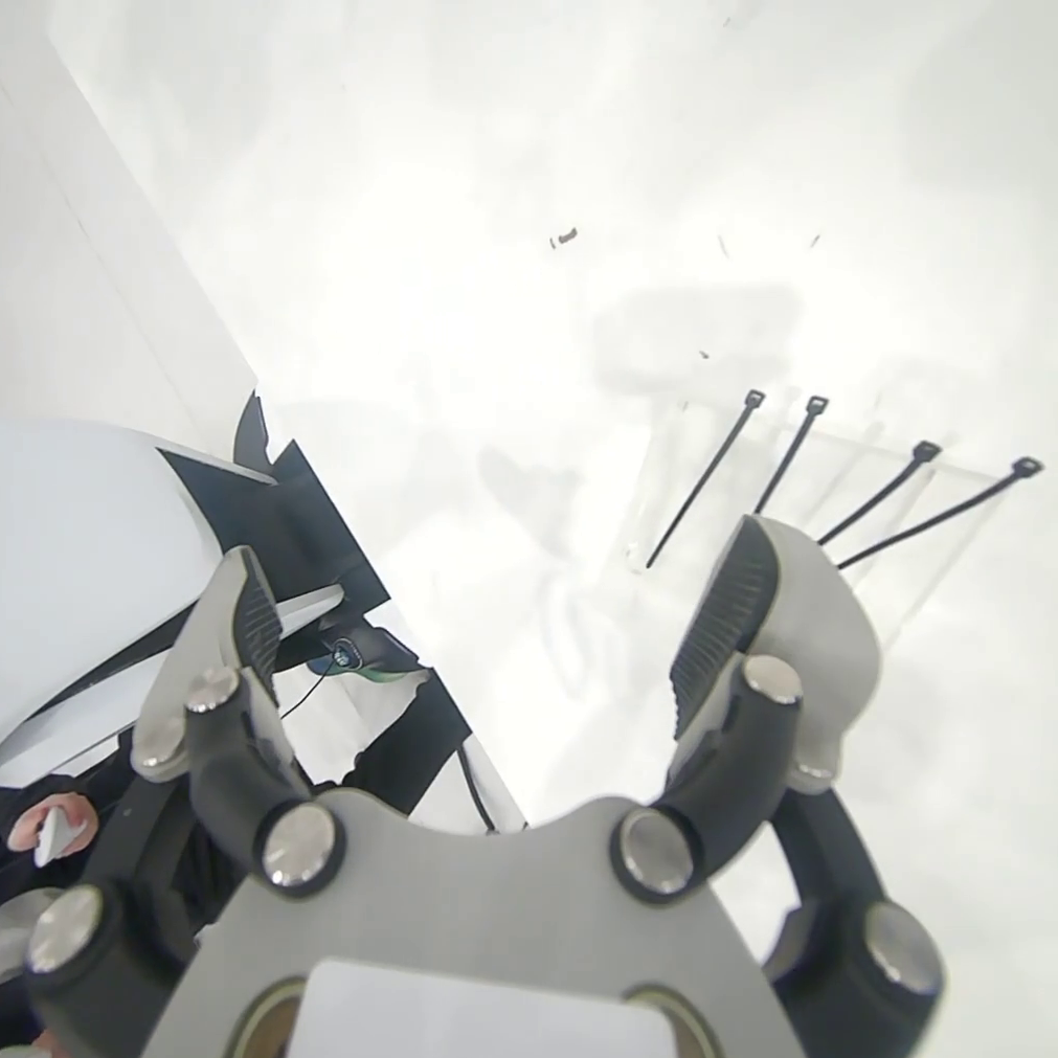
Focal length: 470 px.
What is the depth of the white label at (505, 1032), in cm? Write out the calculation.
Actual size ~ 3.3 cm
Endpoints: (294, 1032), (672, 1032)
Size in the image = 672 - 294 = 378 px
Depth = focal length * actual size / size in the image = 470 * 3.3 / 378 = 4.1 cm
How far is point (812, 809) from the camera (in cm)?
7.3
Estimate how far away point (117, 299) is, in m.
1.496
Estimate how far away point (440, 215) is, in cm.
21.8
